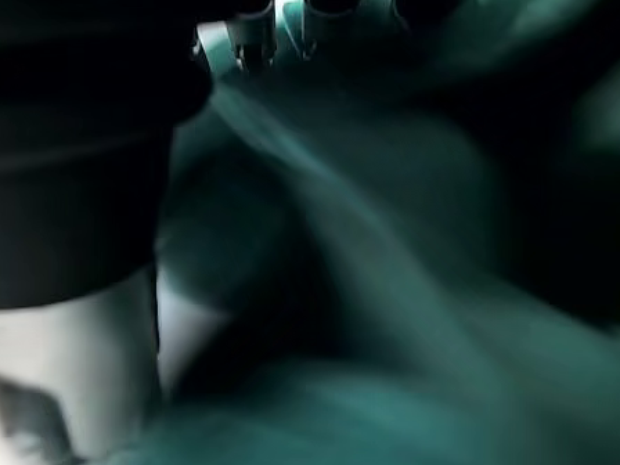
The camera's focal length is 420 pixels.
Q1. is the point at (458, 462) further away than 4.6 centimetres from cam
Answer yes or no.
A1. Yes.

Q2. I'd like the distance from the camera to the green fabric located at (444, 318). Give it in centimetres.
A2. 9.6 centimetres.

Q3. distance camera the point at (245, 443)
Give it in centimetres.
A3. 8.0 centimetres.

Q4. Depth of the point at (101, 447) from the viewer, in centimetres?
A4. 7.5 centimetres.

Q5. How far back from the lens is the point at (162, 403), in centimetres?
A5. 8.9 centimetres.

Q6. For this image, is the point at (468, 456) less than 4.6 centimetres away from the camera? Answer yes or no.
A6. No.

